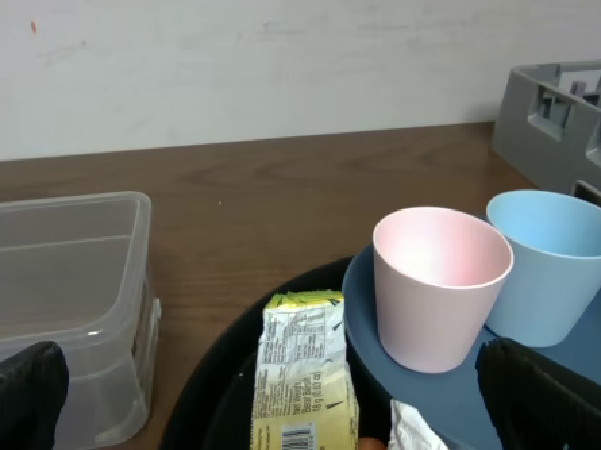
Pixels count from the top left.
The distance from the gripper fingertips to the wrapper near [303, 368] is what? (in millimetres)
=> Around 149 millimetres
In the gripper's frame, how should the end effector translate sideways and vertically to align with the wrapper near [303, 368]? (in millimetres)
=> 16 millimetres to the right, 108 millimetres down
